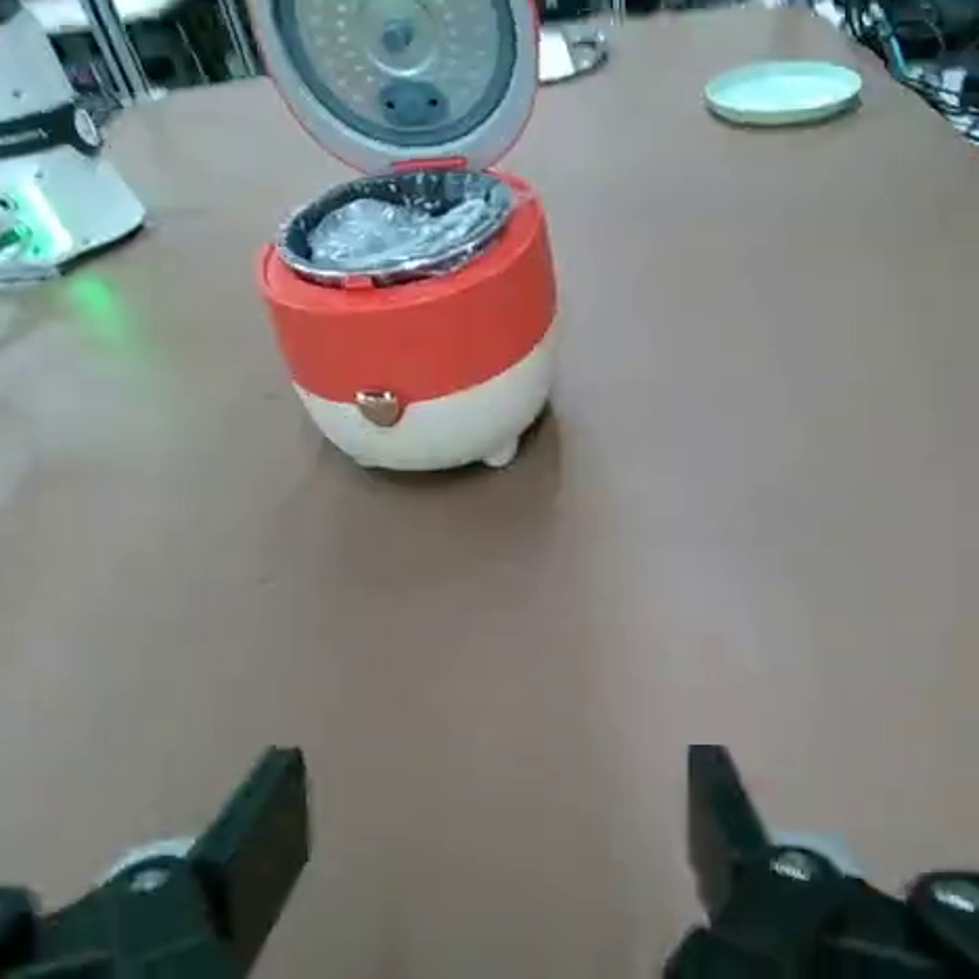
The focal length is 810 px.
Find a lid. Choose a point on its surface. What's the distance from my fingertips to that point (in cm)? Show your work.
Where the fingertips would meet: at (502, 764), depth ≈ 15.6 cm
Lid: at (398, 67), depth ≈ 51.2 cm
Ahead = object depth − fingertip depth = 51.2 − 15.6 = 35.6 cm
Right of the fingertips ≈ -8.6 cm
Down from the fingertips ≈ -31.7 cm
Total distance = √(ahead² + right² + down²) = √(35.6² + (-8.6)² + (-31.7)²) = 48.4 cm
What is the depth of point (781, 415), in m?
0.547
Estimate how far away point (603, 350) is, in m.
0.632
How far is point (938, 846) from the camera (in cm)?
32.3
